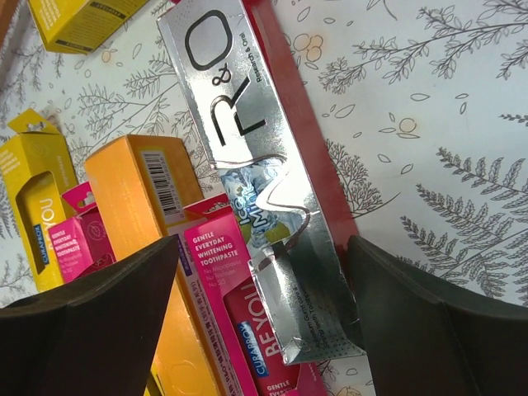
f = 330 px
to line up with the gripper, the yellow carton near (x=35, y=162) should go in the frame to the right.
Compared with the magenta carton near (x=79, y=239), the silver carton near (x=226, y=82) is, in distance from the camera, closer.
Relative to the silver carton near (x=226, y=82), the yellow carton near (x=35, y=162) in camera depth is farther.
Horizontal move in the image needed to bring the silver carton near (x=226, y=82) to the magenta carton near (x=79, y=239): left.
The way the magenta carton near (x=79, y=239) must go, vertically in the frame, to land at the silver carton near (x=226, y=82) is up.
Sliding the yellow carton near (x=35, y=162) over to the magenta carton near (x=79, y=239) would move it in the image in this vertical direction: down.
